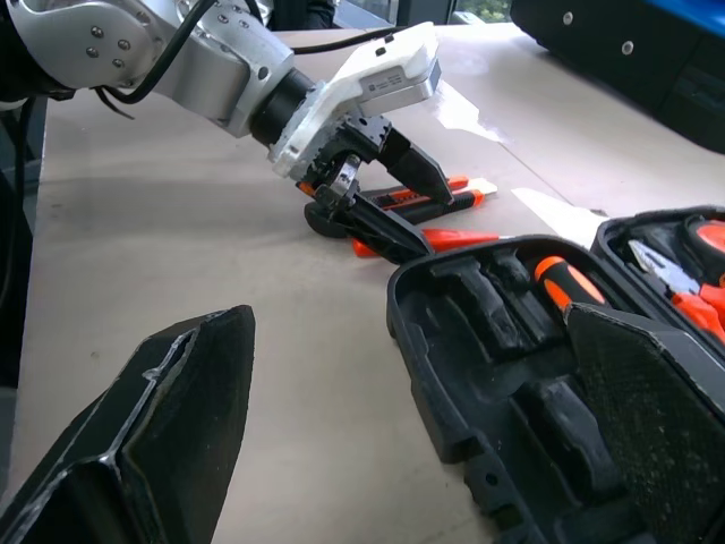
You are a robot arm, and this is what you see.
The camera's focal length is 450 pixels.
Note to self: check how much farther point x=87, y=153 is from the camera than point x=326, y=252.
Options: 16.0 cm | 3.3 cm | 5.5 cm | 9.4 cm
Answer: 5.5 cm
